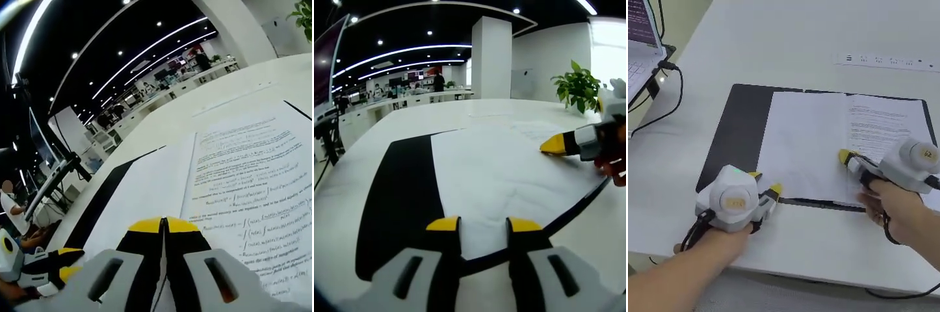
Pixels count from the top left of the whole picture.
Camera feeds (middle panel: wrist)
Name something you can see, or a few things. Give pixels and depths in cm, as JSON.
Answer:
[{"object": "blank pg", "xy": [495, 169], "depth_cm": 19.0}, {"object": "folder", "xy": [398, 195], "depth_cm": 15.5}, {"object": "plant", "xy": [576, 87], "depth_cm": 56.3}]

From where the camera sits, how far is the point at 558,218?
0.360 ft

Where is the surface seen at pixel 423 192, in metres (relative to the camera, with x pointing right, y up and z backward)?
(-0.060, -0.046, -0.161)

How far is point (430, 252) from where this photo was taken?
0.06 m

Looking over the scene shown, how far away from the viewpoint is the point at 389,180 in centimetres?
18.3

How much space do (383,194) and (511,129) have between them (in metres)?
0.30

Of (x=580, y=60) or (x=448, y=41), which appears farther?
(x=448, y=41)

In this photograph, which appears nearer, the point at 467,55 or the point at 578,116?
the point at 578,116

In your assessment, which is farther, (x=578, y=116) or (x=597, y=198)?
(x=578, y=116)

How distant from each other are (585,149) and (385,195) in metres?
0.28

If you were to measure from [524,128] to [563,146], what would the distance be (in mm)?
178

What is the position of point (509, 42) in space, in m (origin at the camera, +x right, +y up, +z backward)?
(0.784, 2.514, -2.154)

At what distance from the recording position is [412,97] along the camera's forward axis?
1992 millimetres

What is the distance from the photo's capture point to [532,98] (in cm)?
286.6

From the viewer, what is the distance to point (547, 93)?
243.0 cm

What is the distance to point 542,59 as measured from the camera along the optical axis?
2.24 m

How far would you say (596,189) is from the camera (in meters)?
0.13

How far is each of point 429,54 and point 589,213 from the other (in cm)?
704.3
